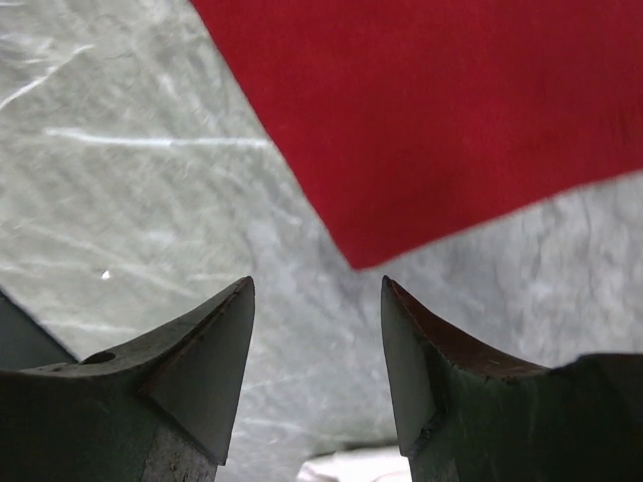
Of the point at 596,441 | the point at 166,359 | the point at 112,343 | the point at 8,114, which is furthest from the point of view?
the point at 112,343

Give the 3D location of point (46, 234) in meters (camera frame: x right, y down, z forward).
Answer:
(-0.151, -0.002, 0.208)

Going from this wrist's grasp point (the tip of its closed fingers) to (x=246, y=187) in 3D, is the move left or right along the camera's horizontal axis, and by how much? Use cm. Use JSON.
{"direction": "left", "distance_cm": 3.2}

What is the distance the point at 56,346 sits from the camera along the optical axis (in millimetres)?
263

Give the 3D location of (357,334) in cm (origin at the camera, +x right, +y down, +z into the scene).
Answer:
(1.6, 5.5, 22.8)

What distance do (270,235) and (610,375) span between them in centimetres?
17.0

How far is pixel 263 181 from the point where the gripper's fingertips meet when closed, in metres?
0.06

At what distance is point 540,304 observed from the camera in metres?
0.20

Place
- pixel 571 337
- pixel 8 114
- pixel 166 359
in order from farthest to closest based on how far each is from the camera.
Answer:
1. pixel 571 337
2. pixel 8 114
3. pixel 166 359

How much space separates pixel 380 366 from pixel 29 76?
226 millimetres

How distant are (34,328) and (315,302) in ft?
0.62

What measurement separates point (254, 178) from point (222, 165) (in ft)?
0.05

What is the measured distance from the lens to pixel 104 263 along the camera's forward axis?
216mm

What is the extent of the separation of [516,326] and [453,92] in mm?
133

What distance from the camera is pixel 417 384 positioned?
83mm

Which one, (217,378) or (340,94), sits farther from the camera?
(340,94)

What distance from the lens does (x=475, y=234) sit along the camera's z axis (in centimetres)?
18.2

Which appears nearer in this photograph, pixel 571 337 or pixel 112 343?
pixel 571 337

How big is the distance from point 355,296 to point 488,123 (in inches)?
4.23

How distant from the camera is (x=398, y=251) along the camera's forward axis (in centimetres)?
19.1

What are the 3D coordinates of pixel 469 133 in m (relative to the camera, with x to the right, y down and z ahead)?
(0.055, -0.042, 0.155)

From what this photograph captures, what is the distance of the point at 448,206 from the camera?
173 millimetres

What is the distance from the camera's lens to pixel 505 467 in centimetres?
5.0

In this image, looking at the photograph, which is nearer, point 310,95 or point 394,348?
point 394,348

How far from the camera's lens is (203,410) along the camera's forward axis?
3.65 inches

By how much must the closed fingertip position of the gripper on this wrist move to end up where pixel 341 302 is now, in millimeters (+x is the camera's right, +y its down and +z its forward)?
(12, 16, 65)

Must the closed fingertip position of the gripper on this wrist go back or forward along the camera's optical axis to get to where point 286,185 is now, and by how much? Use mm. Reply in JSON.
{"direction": "forward", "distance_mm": 28}
